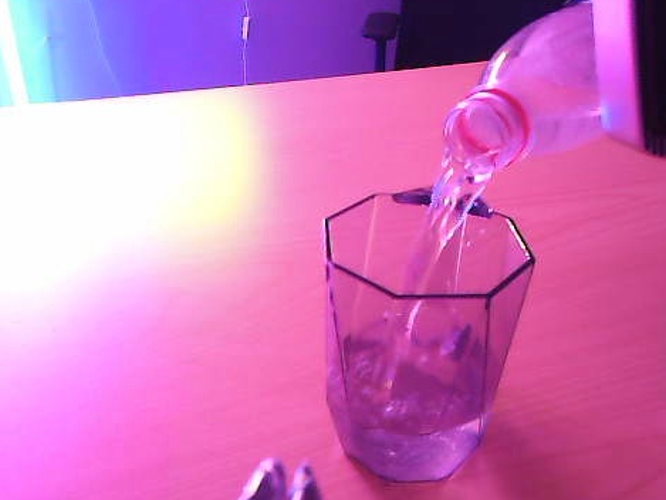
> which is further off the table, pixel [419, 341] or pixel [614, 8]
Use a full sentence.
Of pixel [419, 341] and pixel [614, 8], pixel [614, 8] is higher.
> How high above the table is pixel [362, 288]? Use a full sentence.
Pixel [362, 288] is 10.0 cm above the table.
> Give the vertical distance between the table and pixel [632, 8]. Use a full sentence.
Measured up from the table, pixel [632, 8] is at 18.6 cm.
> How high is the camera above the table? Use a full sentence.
The camera is 22.6 cm above the table.
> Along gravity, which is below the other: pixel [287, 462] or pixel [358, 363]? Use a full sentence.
The one that's lower is pixel [287, 462].
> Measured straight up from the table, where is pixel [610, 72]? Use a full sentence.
Relative to the table, the height of pixel [610, 72] is 16.2 cm.
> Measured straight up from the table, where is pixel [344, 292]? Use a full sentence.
Relative to the table, the height of pixel [344, 292] is 9.4 cm.
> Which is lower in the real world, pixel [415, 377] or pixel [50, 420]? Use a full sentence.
Of pixel [415, 377] and pixel [50, 420], pixel [50, 420] is lower.
